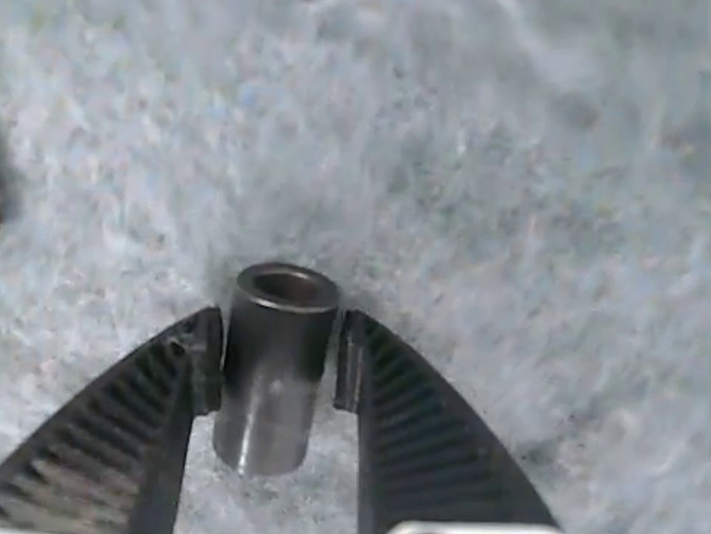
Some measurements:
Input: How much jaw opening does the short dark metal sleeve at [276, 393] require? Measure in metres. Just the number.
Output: 0.017
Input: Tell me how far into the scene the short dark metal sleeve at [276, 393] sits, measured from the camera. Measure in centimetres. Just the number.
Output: 11.4
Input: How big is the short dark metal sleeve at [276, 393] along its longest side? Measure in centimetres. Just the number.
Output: 3.9
